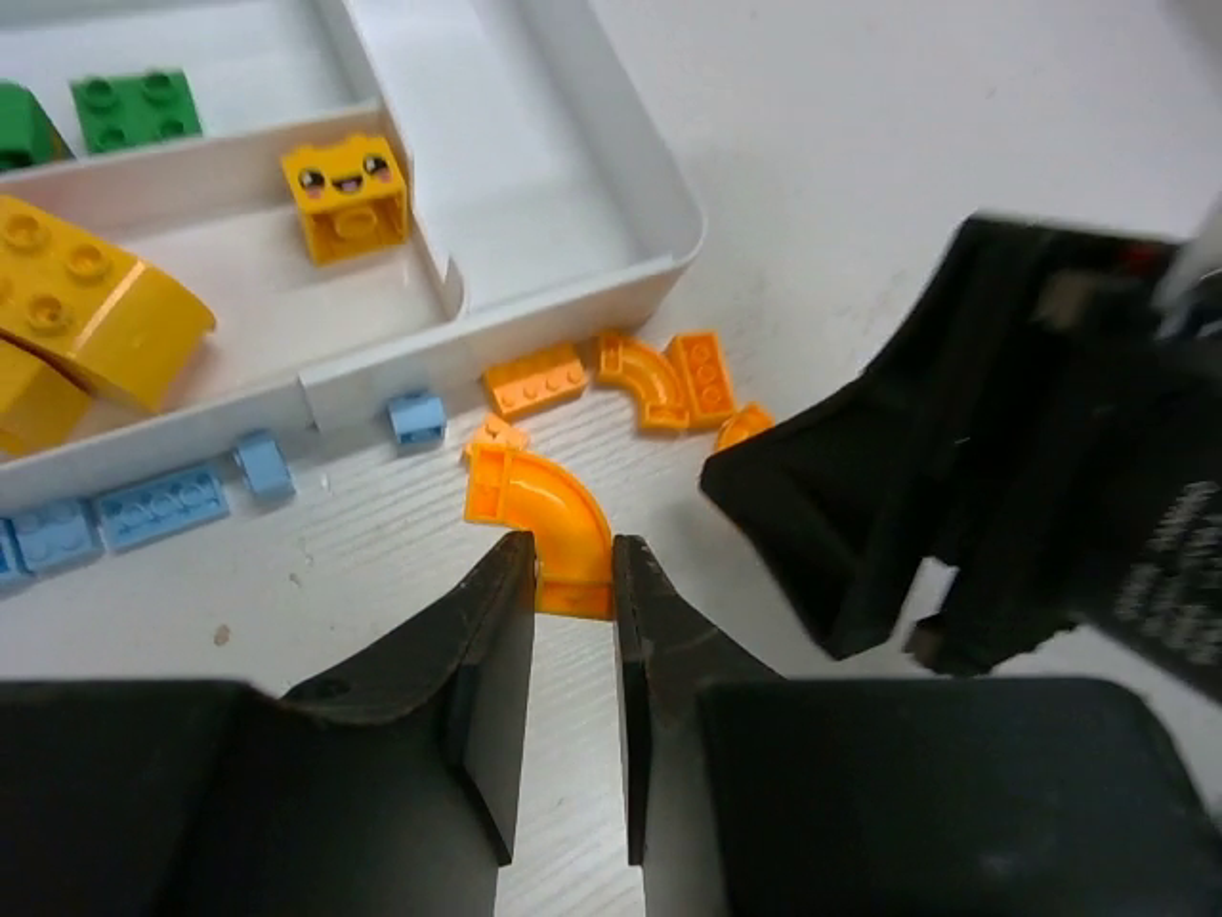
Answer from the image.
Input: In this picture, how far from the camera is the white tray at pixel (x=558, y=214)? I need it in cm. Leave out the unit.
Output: 27.8
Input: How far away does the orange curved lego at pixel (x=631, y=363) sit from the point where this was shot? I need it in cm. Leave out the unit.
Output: 26.5
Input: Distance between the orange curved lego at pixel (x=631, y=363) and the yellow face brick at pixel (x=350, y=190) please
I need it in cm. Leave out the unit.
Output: 10.6
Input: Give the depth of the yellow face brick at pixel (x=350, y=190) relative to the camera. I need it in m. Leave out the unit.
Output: 0.221
